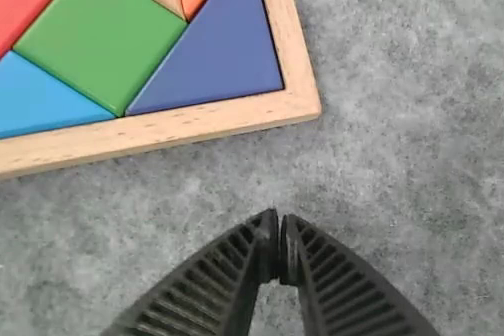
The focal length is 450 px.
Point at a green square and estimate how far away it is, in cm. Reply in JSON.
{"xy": [103, 36], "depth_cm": 13.8}
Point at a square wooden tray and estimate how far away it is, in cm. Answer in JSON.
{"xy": [63, 147], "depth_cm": 13.0}
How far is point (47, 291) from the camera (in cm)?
12.9
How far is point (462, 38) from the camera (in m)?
0.167
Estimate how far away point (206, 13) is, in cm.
14.7
